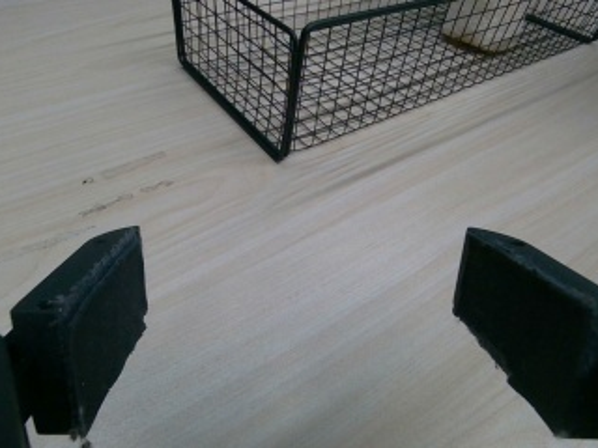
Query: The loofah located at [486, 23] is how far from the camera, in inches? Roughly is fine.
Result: 15 inches
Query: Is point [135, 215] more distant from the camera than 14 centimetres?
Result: Yes
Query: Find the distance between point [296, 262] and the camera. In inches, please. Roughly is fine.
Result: 8 inches
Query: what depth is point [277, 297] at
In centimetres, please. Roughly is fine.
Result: 19 centimetres
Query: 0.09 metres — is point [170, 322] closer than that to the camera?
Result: No
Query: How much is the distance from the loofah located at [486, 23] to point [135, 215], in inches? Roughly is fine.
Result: 14 inches
